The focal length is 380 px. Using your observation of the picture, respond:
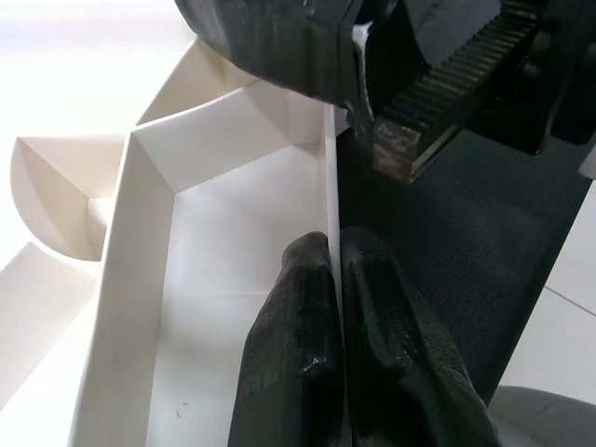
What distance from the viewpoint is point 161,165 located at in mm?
139

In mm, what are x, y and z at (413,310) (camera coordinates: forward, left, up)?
(62, -18, -14)

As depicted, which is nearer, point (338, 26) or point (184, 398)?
point (338, 26)

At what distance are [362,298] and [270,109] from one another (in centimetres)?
9.1

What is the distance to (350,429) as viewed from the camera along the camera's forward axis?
6.6 cm

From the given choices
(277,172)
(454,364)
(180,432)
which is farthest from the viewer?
(277,172)

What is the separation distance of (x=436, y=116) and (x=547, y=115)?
0.027 metres

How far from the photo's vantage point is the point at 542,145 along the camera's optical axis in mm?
78

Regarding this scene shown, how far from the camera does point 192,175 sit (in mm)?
149

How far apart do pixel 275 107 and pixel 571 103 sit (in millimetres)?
90

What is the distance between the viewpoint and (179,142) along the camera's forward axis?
133 mm

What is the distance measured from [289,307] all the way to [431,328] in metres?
0.023

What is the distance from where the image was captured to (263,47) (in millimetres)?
70

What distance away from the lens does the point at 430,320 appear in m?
0.062

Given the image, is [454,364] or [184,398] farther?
[184,398]

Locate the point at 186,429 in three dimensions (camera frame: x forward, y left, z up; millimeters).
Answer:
(111, 34, -61)

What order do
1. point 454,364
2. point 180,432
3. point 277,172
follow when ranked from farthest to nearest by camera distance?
point 277,172
point 180,432
point 454,364

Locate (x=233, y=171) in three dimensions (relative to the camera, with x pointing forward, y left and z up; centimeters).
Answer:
(15.3, 2.7, 2.1)

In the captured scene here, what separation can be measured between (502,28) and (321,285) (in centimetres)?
6.2

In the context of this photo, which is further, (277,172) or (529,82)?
(277,172)

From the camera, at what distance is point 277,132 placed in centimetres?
14.6

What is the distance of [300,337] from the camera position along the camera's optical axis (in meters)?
0.059
